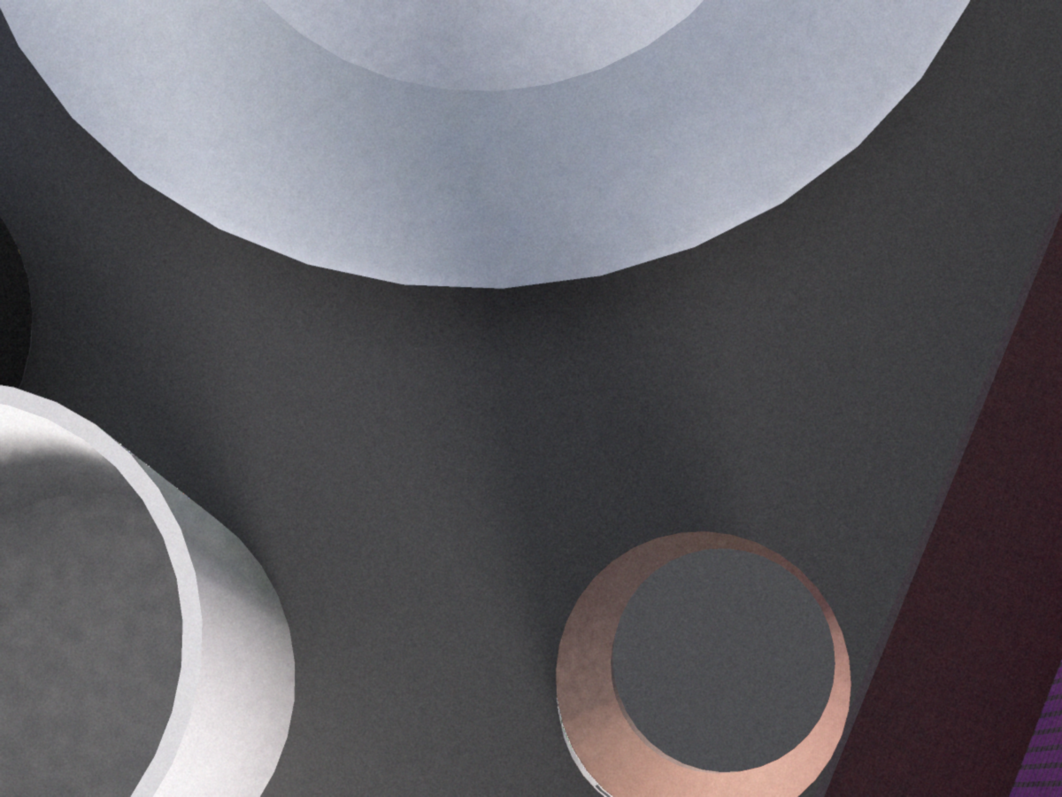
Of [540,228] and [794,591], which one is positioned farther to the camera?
[540,228]

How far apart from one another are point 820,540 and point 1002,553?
77.2cm

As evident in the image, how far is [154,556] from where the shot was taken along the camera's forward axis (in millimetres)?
363

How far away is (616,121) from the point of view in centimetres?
37.6

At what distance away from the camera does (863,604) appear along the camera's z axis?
361 millimetres

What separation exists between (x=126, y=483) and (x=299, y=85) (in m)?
0.097

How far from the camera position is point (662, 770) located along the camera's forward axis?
0.833 feet

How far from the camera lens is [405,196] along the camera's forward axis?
1.210 feet

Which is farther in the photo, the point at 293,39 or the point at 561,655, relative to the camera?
the point at 293,39

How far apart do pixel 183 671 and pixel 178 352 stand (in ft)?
0.400

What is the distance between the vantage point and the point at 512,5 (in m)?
0.388

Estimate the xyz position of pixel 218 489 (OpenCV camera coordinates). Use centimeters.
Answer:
(-6.6, 1.9, 37.0)

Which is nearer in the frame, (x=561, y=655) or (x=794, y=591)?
(x=794, y=591)

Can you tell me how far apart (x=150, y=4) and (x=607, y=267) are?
11.8cm

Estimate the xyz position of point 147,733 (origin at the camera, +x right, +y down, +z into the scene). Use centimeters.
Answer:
(-7.8, 6.8, 35.5)

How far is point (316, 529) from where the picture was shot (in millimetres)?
367

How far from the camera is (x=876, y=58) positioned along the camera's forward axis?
0.370 metres
